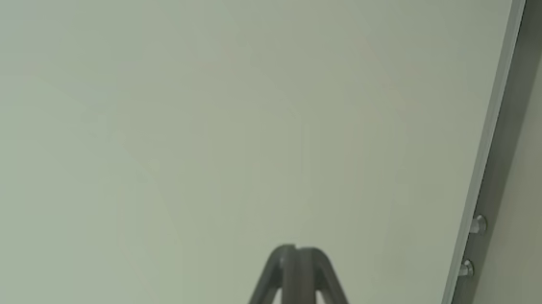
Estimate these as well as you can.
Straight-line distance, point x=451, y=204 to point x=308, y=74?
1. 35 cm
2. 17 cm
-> 1. 35 cm
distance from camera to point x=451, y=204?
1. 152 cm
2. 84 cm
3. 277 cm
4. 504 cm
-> 2. 84 cm
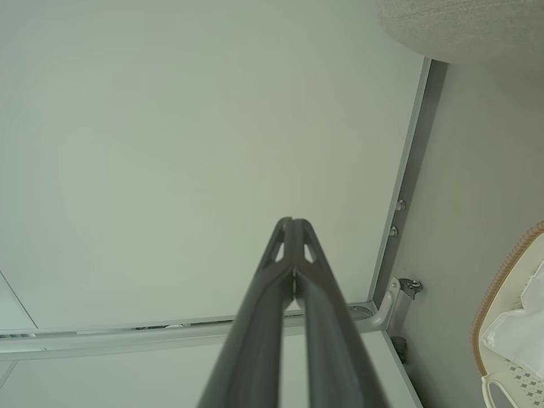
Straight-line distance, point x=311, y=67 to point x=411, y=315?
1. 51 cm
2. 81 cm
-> 2. 81 cm
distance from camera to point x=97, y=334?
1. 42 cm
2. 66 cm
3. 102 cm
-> 3. 102 cm
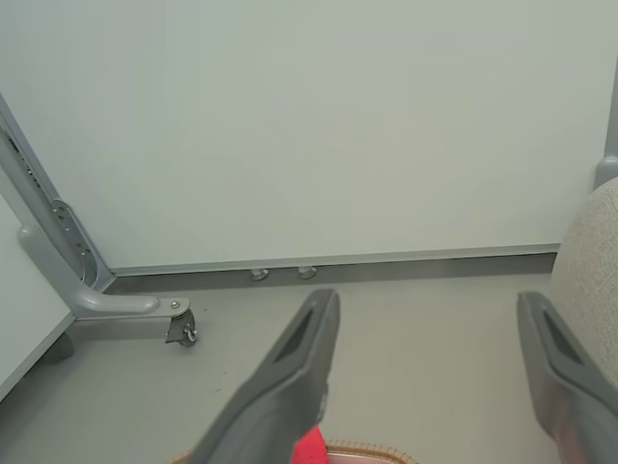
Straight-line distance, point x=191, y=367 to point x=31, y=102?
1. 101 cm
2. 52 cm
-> 2. 52 cm
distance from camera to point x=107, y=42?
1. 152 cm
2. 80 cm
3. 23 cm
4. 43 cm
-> 2. 80 cm
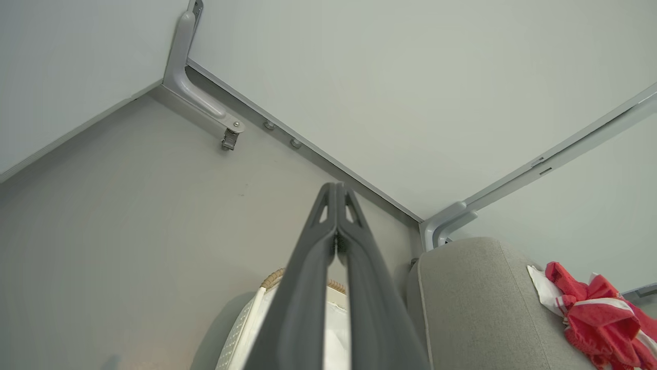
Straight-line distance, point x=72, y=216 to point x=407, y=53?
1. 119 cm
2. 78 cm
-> 2. 78 cm
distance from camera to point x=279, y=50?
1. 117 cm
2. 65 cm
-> 2. 65 cm
